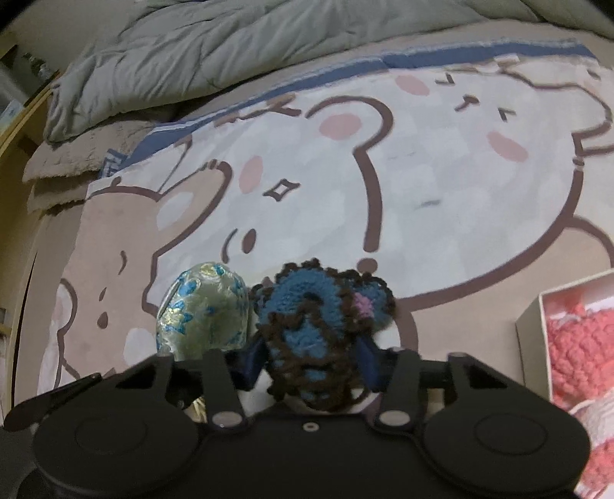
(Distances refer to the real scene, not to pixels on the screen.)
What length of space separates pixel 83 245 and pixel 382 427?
513mm

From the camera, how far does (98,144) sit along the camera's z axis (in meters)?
0.434

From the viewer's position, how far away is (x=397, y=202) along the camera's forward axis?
21.7 cm

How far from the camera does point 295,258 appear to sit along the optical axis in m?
0.227

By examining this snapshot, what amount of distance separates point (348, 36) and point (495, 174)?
38.7cm

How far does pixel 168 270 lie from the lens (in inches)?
11.15

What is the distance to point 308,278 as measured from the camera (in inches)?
5.52

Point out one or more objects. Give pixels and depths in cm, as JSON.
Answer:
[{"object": "pale box", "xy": [532, 334], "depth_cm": 11.9}]

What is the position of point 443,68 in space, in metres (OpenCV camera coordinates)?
(0.162, -0.247, 0.266)

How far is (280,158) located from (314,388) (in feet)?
0.765

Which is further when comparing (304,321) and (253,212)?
(253,212)

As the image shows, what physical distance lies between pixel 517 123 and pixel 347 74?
0.230 m

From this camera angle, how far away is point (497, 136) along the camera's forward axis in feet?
0.683

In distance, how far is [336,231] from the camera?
22.5 centimetres

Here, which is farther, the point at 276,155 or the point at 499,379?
the point at 276,155

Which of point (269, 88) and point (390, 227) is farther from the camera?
point (269, 88)

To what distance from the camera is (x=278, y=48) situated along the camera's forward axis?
1.300 ft

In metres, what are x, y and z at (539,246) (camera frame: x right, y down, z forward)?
(0.167, -0.015, 0.161)
